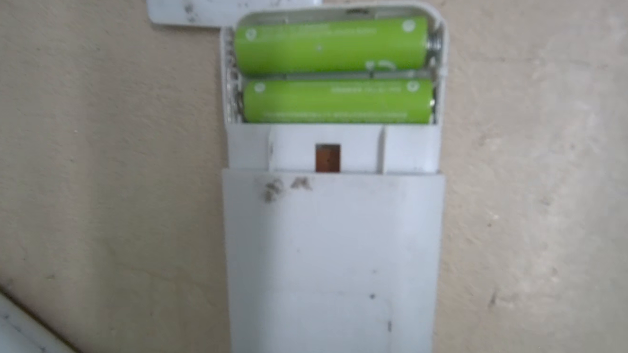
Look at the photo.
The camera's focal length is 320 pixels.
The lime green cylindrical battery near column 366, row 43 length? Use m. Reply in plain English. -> Roughly 0.043m.
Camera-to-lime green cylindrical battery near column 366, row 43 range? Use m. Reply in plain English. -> Maybe 0.068m.
